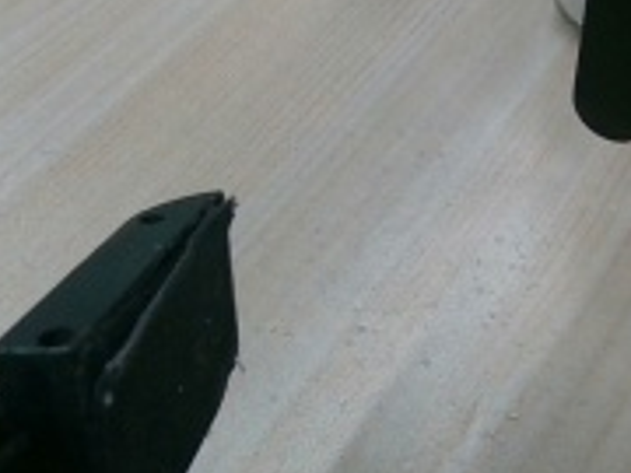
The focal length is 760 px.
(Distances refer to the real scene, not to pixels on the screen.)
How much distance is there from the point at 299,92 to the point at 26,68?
70mm

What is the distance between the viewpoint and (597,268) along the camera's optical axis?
0.144 metres

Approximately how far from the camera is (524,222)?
0.499ft

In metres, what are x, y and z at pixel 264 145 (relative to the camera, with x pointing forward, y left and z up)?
(0.175, 0.011, 0.021)

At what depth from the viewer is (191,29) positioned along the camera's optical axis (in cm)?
19.8

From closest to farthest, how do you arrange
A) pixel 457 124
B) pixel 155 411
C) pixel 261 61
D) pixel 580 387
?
pixel 155 411
pixel 580 387
pixel 457 124
pixel 261 61

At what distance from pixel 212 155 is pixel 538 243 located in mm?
75

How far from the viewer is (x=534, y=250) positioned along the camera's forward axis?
14.9 centimetres

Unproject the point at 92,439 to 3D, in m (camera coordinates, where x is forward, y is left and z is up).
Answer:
(0.071, 0.018, -0.017)

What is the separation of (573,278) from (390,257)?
3.6 cm

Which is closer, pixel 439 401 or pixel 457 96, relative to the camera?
pixel 439 401

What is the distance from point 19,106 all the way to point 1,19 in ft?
0.110

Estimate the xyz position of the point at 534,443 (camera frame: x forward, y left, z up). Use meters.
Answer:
(0.130, -0.038, -0.036)

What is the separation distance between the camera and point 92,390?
7.1cm

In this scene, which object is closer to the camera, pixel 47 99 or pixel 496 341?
pixel 496 341

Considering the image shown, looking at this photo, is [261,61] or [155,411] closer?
[155,411]

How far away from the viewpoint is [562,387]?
134 mm

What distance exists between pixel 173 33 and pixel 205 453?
0.107 meters

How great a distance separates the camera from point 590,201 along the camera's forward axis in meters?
0.152

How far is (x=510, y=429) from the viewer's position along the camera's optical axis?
13.3 cm

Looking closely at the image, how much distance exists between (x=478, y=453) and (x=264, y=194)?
0.071 m

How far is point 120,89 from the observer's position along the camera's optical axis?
0.191 m

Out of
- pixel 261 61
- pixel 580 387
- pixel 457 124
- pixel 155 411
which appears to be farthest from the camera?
pixel 261 61
